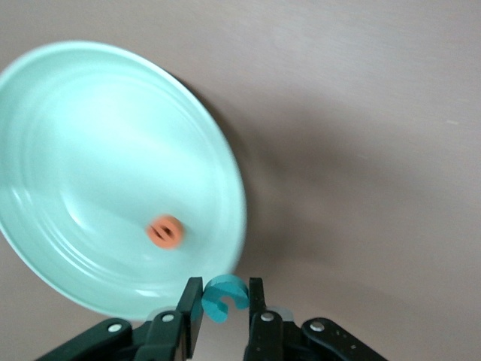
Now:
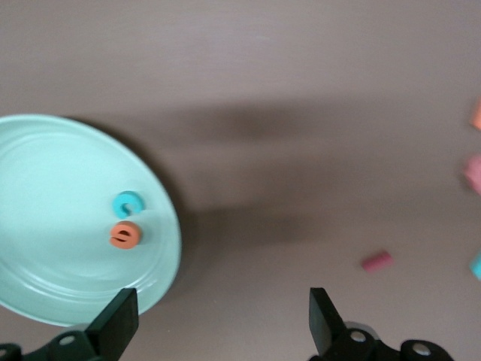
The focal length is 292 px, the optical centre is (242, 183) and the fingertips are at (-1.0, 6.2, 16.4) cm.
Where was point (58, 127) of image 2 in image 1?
[173, 90]
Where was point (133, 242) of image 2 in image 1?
[169, 244]
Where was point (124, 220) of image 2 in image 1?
[174, 217]
